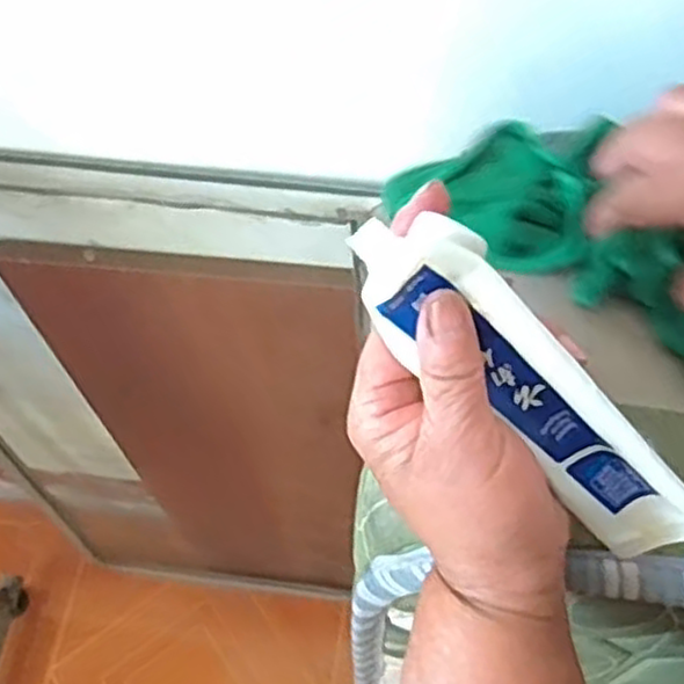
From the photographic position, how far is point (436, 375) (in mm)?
262

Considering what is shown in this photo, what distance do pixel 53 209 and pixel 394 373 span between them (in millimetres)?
400

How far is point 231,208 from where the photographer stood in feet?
1.84

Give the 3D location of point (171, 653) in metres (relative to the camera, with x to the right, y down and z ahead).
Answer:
(-0.248, 0.459, 1.237)

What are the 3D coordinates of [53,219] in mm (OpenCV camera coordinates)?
(-203, -86, 609)

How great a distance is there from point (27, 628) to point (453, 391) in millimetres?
1199

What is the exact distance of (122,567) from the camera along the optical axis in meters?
1.28

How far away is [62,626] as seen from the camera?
4.159 ft

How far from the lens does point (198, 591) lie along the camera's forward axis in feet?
4.15

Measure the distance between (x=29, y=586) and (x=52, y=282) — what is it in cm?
80.1

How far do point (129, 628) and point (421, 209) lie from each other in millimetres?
1126

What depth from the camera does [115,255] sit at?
65.2 centimetres

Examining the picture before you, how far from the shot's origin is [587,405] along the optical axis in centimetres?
27.1

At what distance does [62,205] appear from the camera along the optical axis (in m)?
0.59

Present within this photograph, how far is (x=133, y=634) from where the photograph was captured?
1.25m

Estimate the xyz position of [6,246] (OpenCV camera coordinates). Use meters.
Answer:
(-0.258, -0.073, 0.666)

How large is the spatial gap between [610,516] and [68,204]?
1.425 feet
